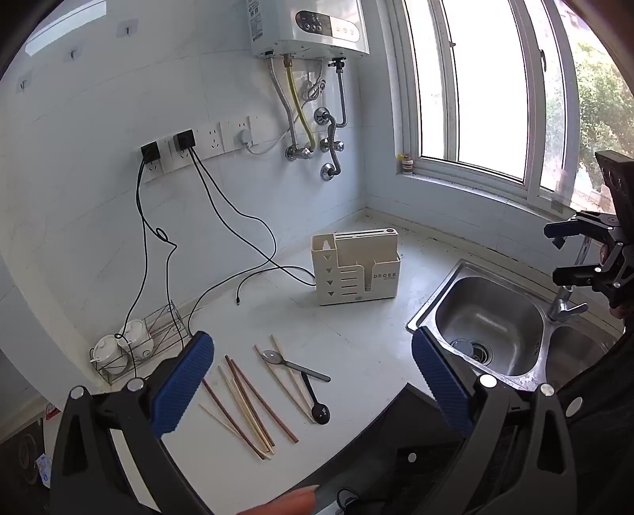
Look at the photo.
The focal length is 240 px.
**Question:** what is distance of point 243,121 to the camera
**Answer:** around 561 mm

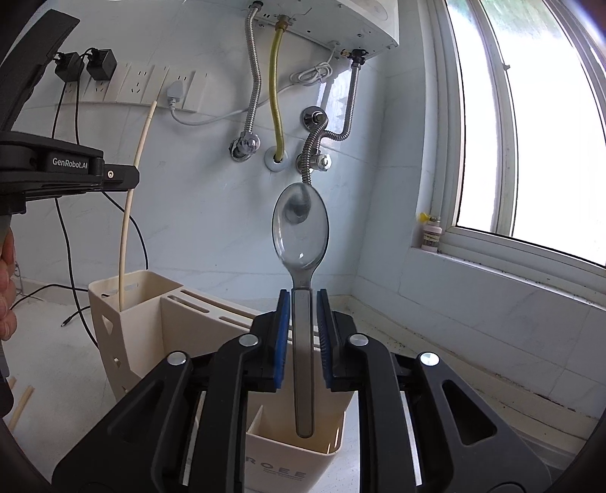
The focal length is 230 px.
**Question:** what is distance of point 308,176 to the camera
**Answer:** around 408 mm

